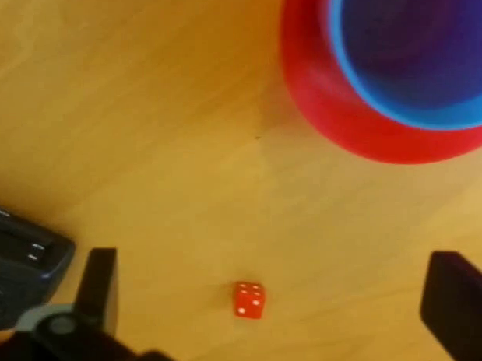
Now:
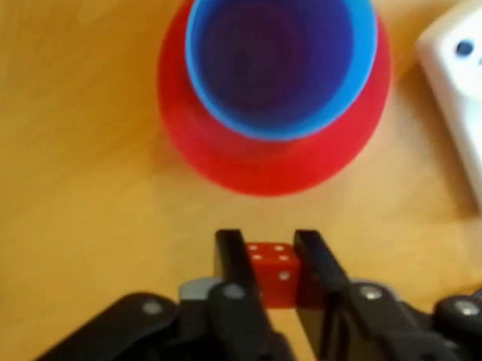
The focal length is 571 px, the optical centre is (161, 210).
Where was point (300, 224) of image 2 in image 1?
[434, 189]
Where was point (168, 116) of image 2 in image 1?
[293, 73]
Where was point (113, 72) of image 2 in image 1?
[215, 15]
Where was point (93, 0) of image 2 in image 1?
out of view
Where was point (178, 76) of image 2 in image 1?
[308, 24]
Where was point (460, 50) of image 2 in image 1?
out of view
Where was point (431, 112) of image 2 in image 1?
out of view
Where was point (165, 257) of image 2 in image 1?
[274, 224]
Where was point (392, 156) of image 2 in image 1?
out of view
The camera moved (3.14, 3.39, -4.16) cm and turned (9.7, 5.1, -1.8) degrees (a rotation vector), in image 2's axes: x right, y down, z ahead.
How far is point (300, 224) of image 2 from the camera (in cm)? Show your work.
Same point in image 1: (434, 189)
Lens distortion: small
Corrected for the turn = (434, 189) rotated by (-9.7, -5.1, 1.8) degrees = (375, 293)
Parallax in x = 375 − 300 = 75 px
Pixels from centre = 375 − 161 = 214 px
Depth = (focal length × move right − pixels from centre × move ahead) ÷ parallax = (571 × 3.14 − 214 × (-4.16)) ÷ 75 = (1792.94 − (-890.24)) ÷ 75 = 2683.18 ÷ 75 = 35.8 cm
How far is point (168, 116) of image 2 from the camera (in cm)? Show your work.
Same point in image 1: (293, 73)
Lens distortion: small
Corrected for the turn = (293, 73) rotated by (-9.7, -5.1, 1.8) degrees = (240, 177)
Parallax in x = 240 − 168 = 72 px
Pixels from centre = 240 − 161 = 79 px
Depth = (focal length × move right − pixels from centre × move ahead) ÷ parallax = (571 × 3.14 − 79 × (-4.16)) ÷ 72 = (1792.94 − (-328.64)) ÷ 72 = 2121.58 ÷ 72 = 29.5 cm
